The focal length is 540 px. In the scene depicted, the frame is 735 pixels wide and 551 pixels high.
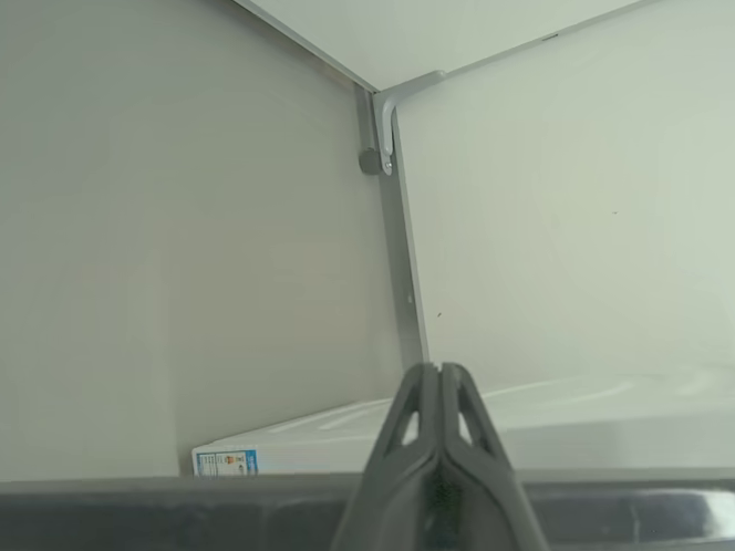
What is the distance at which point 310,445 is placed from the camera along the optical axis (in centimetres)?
60.4

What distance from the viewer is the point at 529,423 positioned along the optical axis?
47.8 centimetres

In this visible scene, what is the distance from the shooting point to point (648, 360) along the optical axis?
885mm

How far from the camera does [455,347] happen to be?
1084mm
